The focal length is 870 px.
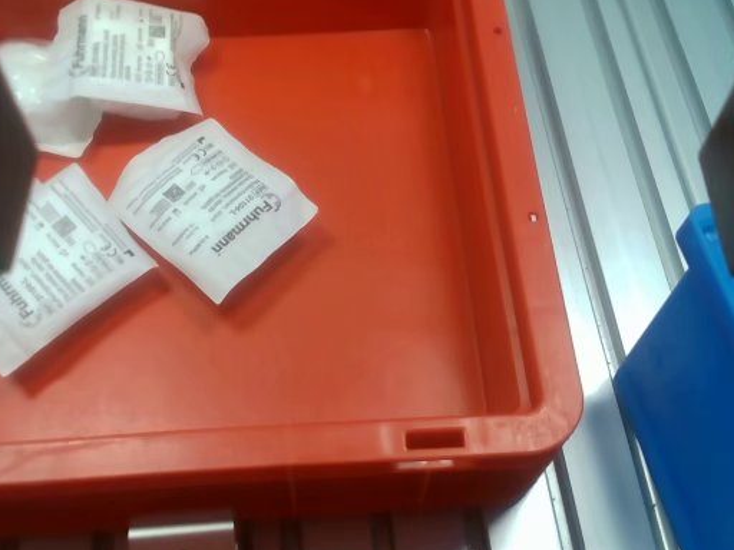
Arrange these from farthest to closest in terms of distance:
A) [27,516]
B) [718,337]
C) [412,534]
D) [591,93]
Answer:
[591,93] → [412,534] → [27,516] → [718,337]

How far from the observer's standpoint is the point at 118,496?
32.4 centimetres

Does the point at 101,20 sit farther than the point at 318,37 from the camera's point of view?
No

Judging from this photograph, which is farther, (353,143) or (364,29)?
(364,29)

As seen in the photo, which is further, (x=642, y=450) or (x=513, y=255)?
(x=642, y=450)

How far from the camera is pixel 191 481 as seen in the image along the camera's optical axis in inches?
12.37

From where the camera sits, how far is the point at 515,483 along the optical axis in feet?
1.160

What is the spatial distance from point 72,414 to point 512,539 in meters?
0.202

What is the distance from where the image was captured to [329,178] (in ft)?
1.511

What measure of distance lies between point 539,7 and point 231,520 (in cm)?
35.2

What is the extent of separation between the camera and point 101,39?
450mm

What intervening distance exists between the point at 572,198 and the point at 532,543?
0.181 m

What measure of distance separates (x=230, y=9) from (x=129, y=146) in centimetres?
9.6

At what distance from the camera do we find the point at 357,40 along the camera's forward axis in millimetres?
506

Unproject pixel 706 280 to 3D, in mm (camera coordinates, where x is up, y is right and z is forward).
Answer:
(-2, 118, 309)

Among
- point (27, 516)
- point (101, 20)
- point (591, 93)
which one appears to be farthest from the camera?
point (591, 93)

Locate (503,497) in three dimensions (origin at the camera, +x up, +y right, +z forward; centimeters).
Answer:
(-9.5, 5.8, 37.3)

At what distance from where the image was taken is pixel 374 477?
0.330 metres

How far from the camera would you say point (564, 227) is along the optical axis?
454mm

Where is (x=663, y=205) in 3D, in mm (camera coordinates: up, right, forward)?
(36, 154, 462)

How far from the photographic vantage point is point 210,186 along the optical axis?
0.419m

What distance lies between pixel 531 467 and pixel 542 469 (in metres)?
0.017

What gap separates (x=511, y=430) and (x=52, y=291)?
215 mm
